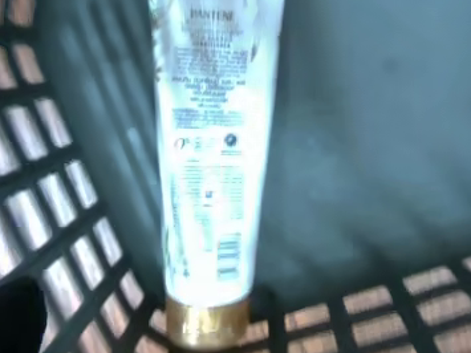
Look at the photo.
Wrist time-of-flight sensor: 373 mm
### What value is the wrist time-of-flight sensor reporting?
The wrist time-of-flight sensor reports 373 mm.

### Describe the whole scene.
A white Pantene tube with a gold cap lies inside a dark plastic basket. The basket has a solid bottom and sides with rows of openings, through which a pale, pinkish surface shows. A dark shape, possibly part of the gripper, is at the lower left edge.

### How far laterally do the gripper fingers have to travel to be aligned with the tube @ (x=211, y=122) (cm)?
2.6 to the left

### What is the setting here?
Inside a dark plastic basket

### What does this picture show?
It shows a white squeeze tube with a gold cap lying in a dark basket with slotted sides.

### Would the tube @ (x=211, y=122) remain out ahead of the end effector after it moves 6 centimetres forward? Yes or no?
Yes

